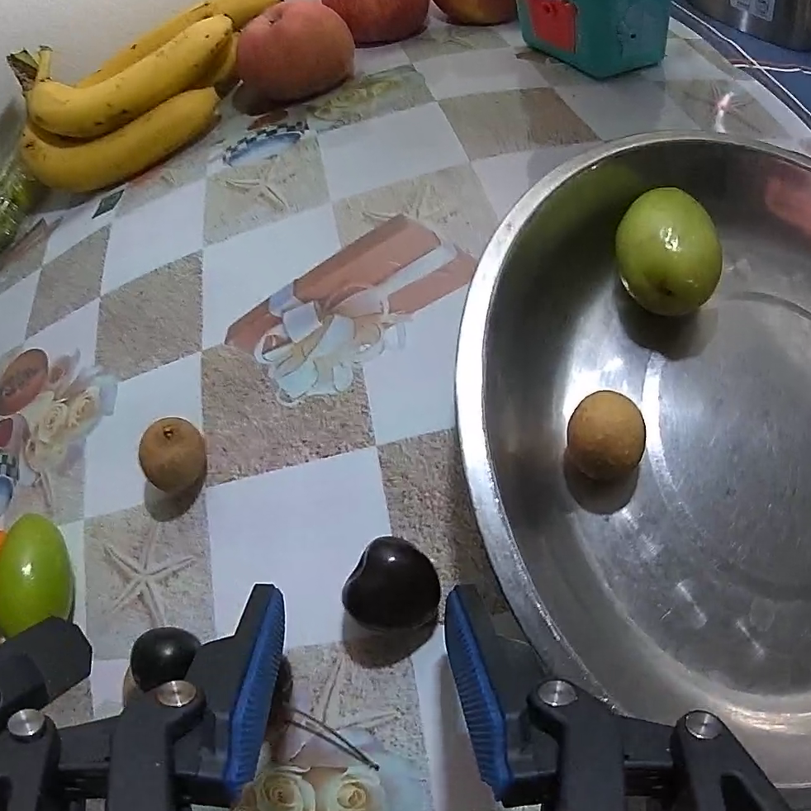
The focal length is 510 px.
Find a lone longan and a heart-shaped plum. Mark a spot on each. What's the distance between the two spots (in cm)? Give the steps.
Lone longan: pixel (173, 455), depth ≈ 16.6 cm
Heart-shaped plum: pixel (391, 583), depth ≈ 13.2 cm
Difference in the image plane ≈ 8.1 cm
Depth difference = 16.6 - 13.2 = 3.4 cm
Straight-line distance = √(difference in the image plane² + depth difference²) = √(8.1² + 3.4²) = 8.8 cm
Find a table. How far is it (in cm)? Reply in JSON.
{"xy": [296, 529], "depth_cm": 16.7}
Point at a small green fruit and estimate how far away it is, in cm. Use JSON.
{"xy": [668, 248], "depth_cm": 12.6}
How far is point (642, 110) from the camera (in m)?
0.181
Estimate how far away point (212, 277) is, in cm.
21.4
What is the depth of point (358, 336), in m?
0.182
